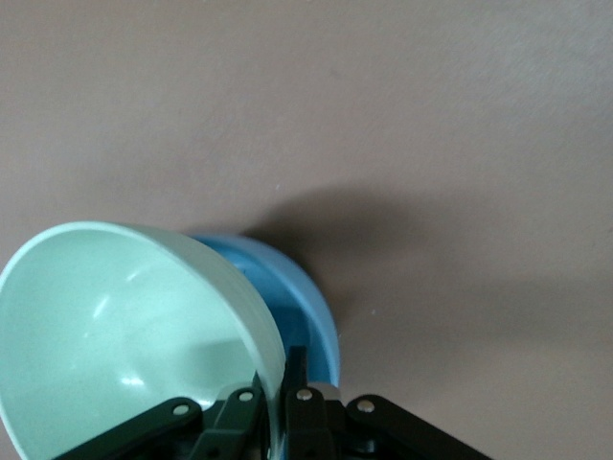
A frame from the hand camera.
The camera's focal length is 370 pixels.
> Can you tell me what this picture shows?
A black gripper grasps the rim of a pale green bowl, with a blue bowl just behind it, above a plain greyish-beige surface.
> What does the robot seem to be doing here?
It seems to be stacking or unstacking two bowls.
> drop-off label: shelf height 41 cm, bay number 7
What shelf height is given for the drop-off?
41 cm
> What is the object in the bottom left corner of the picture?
A pale green bowl
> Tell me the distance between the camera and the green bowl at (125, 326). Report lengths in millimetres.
Roughly 181 mm.
